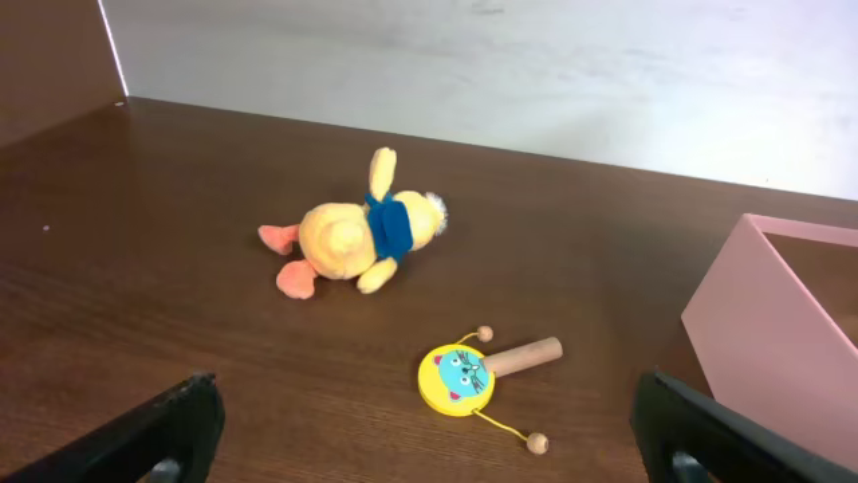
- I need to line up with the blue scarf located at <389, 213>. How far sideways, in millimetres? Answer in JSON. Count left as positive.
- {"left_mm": 32}
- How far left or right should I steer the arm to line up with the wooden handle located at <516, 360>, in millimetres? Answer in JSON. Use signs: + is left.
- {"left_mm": -59}
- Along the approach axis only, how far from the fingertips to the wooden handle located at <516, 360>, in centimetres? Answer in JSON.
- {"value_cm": 16.0}
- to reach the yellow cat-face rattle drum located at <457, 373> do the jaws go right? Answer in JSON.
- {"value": true}
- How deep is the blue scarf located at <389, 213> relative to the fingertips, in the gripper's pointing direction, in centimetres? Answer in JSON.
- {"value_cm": 25.3}
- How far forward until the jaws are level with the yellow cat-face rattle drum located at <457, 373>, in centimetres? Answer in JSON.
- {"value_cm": 14.6}
